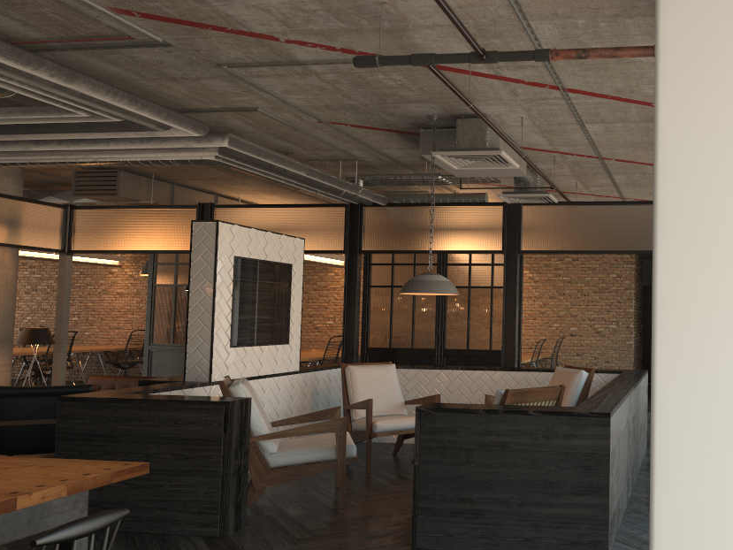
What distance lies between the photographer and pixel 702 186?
2.49 ft

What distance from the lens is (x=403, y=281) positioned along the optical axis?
10229mm

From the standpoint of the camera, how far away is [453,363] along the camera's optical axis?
32.4ft

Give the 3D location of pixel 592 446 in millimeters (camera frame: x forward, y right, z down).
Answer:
(4020, 1252, 985)

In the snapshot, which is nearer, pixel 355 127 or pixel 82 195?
pixel 355 127

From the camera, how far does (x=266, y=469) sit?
5518 millimetres

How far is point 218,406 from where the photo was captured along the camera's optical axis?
5.01 metres

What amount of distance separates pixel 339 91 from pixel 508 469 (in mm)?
3286

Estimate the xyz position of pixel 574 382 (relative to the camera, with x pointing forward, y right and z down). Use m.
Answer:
(6.54, 1.86, 0.99)

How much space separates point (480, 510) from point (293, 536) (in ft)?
4.08

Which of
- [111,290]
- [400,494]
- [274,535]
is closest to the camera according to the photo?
[274,535]

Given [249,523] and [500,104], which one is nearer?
[249,523]

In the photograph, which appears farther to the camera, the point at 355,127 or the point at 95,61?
the point at 355,127

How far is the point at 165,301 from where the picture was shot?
11691 millimetres

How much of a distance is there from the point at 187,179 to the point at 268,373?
4332 mm

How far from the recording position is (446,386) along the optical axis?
801 centimetres

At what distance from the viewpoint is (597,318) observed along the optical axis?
12.7 m

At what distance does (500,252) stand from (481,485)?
4.64 metres

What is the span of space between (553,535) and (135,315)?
13.6 meters

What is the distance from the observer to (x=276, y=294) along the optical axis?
23.9ft

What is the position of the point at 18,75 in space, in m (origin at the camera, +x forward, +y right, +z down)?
(5.01, -1.90, -1.14)

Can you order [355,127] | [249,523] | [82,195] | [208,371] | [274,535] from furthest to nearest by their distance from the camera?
[82,195], [355,127], [208,371], [249,523], [274,535]

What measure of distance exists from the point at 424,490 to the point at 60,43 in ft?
12.3
